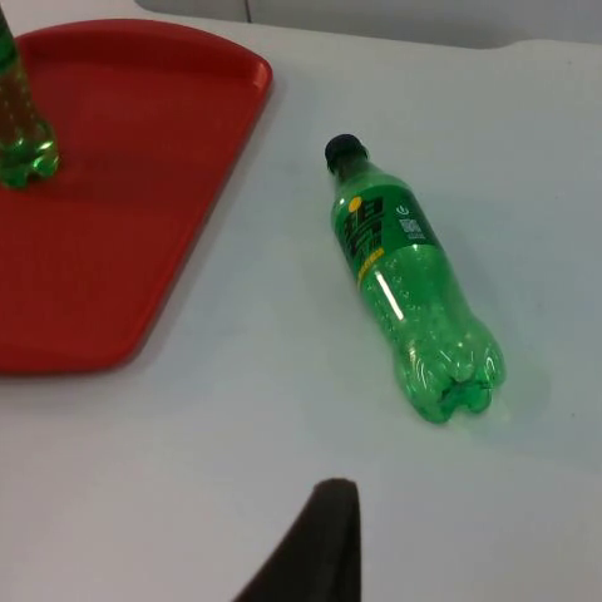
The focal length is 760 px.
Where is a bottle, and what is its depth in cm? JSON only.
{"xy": [448, 356], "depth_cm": 43.8}
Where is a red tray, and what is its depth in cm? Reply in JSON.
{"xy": [152, 103], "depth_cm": 66.5}
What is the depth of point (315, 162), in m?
0.62
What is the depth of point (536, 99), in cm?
66.9
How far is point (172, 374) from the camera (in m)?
0.48
